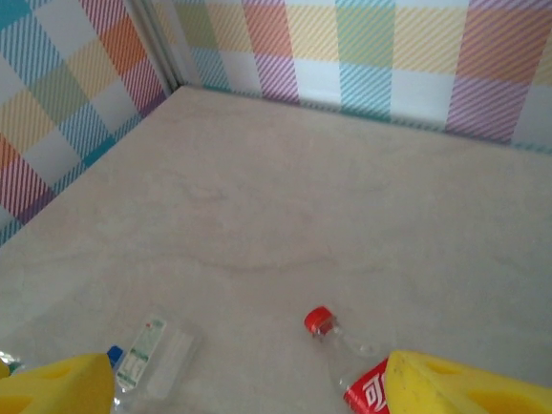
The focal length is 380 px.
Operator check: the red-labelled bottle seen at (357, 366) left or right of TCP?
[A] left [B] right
B
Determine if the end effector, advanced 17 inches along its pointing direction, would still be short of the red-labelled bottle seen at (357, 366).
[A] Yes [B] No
B
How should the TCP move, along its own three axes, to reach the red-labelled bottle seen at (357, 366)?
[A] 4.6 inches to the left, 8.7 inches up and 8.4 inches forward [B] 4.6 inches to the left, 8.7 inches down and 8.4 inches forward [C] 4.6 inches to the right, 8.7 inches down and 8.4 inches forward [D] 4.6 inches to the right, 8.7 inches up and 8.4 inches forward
C
